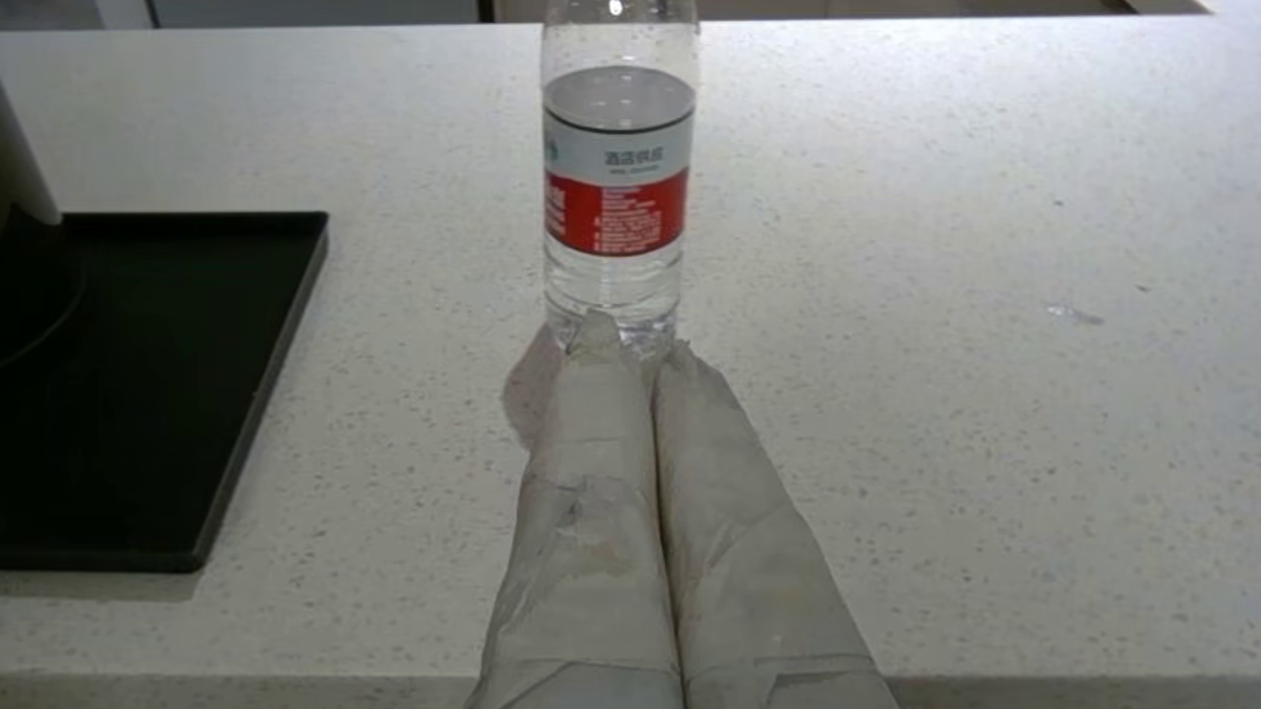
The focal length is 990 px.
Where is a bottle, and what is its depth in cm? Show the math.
Location: (622, 29)
Opposite edges: (544, 123), (691, 123)
Apparent size = 691 - 544 = 147 px
Physical size ≈ 5.9 cm
Depth = focal length × physical size / apparent size = 990 × 5.9 / 147 = 39.7 cm
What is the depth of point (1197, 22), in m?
0.749
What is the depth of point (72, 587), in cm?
37.6
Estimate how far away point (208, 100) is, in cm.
68.1
